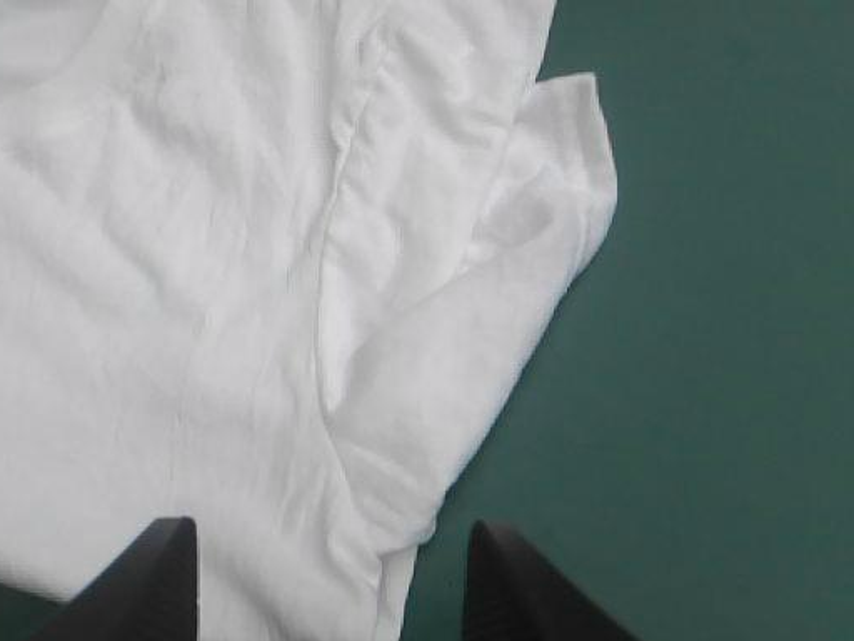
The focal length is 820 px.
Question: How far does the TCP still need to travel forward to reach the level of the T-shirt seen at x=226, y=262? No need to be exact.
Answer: 0.21 m.

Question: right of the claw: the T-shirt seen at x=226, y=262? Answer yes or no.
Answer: No.

